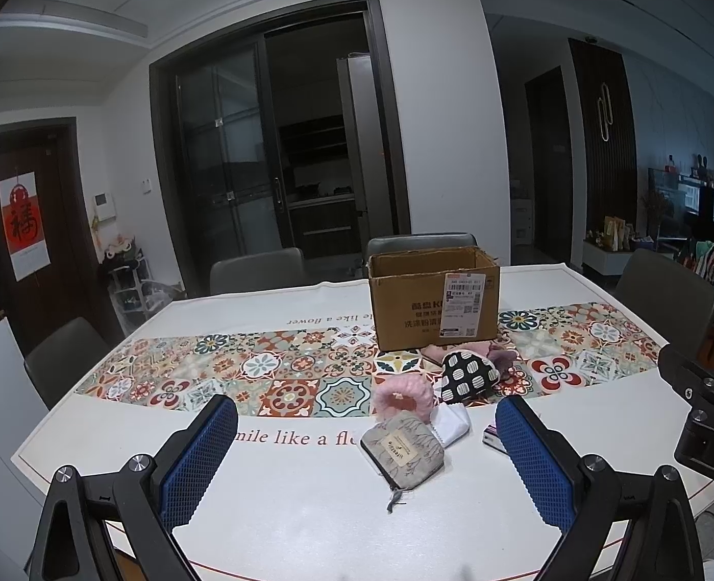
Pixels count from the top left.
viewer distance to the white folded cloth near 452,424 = 14.4 inches
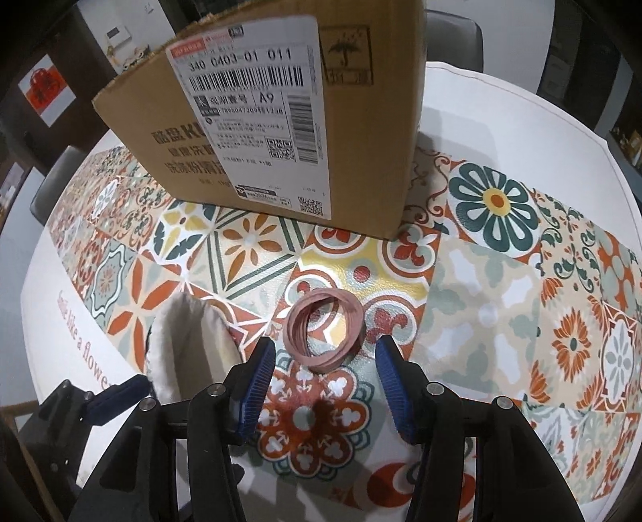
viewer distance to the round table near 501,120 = 8.0 inches
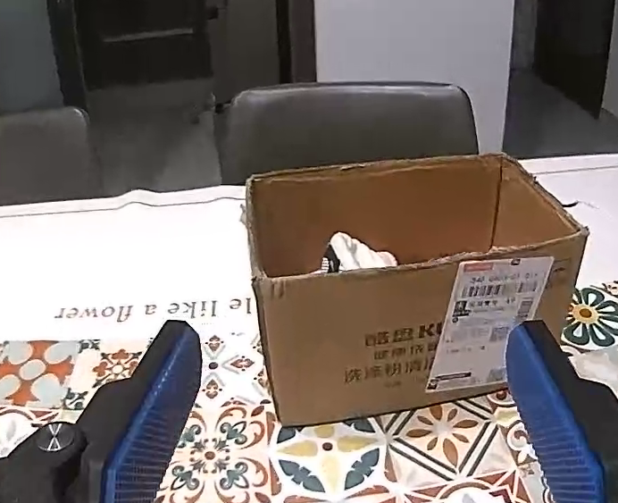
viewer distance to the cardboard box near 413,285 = 13.6 inches
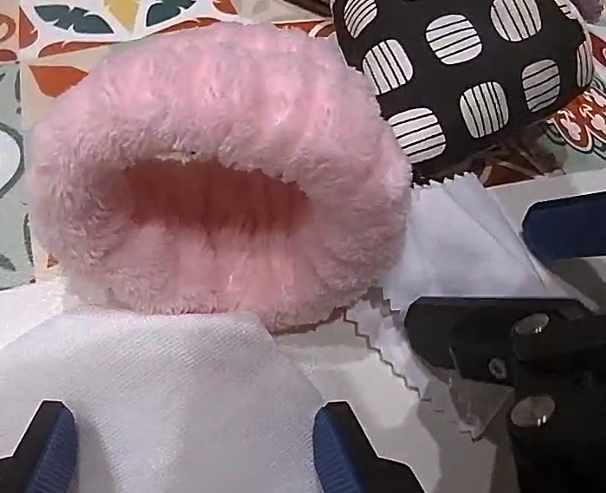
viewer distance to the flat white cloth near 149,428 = 4.4 inches
